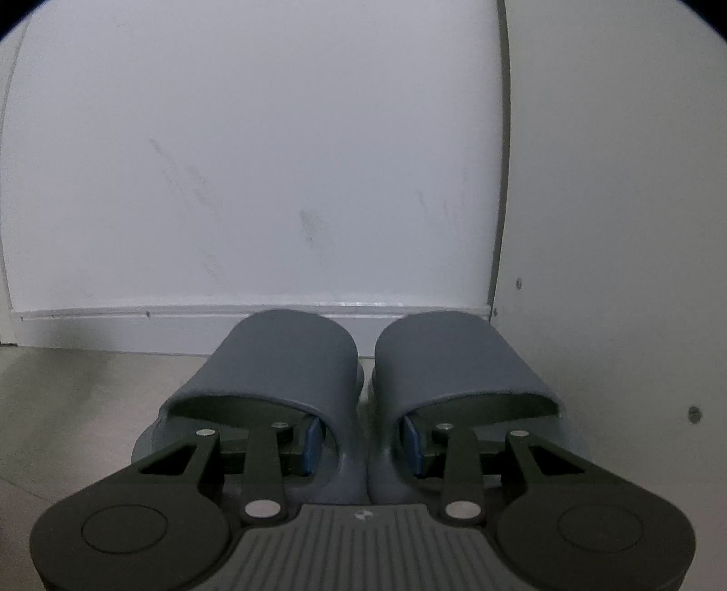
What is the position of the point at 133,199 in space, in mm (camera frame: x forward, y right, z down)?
(304, -261, -149)

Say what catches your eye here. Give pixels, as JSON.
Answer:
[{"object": "grey slides", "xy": [291, 364]}]

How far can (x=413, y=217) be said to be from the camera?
0.334 m

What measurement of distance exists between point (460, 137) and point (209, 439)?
34.5cm

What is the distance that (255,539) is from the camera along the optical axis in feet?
0.154

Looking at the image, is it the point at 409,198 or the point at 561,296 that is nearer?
the point at 561,296

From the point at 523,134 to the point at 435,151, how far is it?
91 millimetres

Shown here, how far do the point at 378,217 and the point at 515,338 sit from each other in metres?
0.184

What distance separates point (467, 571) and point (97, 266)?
0.471 m

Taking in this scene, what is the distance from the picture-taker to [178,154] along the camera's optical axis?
0.289 metres

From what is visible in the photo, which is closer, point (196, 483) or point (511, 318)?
point (196, 483)

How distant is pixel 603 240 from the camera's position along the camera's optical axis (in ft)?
0.585

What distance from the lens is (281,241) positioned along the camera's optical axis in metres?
0.338

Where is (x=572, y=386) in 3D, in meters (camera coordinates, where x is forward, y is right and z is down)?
(0.217, 0.158, 0.042)

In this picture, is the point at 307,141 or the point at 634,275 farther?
the point at 307,141

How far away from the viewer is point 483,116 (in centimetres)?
28.7

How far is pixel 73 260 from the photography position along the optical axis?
323 mm

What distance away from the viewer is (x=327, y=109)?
28.3cm
